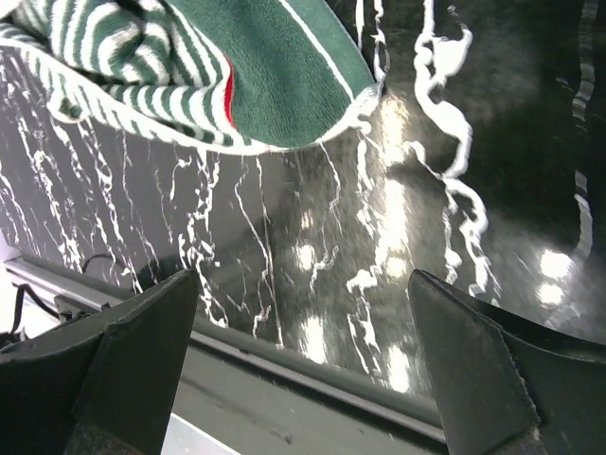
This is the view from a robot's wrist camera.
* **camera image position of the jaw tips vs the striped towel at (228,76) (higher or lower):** lower
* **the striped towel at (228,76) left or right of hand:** left
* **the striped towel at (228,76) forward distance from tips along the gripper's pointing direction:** 13cm
